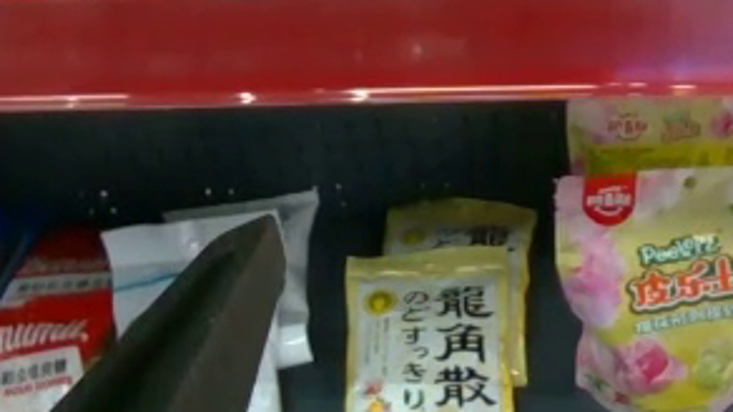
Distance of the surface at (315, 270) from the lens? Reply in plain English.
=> Measured from the camera, the surface at (315, 270) is 73.6 centimeters away.
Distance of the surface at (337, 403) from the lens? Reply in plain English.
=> Measured from the camera, the surface at (337, 403) is 64.8 centimeters away.
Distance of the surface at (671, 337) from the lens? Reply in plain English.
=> Measured from the camera, the surface at (671, 337) is 54.3 centimeters away.
